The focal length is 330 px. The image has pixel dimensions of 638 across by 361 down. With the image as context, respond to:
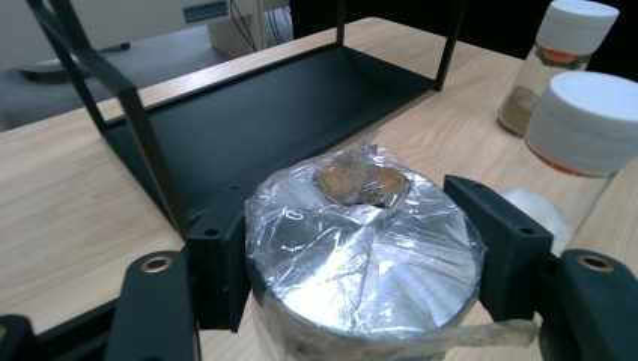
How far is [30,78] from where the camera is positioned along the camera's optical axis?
1960mm

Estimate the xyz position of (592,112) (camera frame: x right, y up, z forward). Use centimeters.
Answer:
(14.2, 3.6, 16.9)

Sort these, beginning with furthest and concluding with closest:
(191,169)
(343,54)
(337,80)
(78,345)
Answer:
(343,54)
(337,80)
(191,169)
(78,345)

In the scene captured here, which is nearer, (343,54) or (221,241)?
(221,241)

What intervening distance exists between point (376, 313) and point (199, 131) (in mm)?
348

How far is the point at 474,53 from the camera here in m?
0.617

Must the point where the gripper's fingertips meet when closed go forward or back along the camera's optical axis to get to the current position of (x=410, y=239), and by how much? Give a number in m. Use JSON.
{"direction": "back", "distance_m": 0.036}

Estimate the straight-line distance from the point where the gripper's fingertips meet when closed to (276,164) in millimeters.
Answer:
223

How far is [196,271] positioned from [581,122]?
0.660 feet

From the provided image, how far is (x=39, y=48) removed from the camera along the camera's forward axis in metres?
1.207

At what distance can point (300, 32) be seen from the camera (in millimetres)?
1553

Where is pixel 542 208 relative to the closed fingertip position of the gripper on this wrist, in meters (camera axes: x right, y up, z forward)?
(0.136, -0.010, 0.098)

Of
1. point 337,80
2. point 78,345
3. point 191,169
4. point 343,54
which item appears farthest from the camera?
point 343,54

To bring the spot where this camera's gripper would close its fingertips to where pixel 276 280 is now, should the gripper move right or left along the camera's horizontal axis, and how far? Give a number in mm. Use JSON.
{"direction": "left", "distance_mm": 19}

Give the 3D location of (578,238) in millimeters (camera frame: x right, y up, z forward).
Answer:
(226, -50, 282)

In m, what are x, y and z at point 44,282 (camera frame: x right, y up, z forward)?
(-0.201, -0.074, 0.237)

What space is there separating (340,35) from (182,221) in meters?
0.418

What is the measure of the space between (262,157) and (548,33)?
12.25 inches

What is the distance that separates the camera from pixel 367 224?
0.263 feet

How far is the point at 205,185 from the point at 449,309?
0.275 metres

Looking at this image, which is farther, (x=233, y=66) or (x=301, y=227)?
(x=233, y=66)

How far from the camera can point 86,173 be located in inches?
12.89

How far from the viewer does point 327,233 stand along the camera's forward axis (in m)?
0.079

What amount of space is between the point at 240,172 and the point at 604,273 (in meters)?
0.292

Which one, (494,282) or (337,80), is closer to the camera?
(494,282)

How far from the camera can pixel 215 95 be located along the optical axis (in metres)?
0.429

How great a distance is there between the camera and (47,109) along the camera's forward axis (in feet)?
5.617
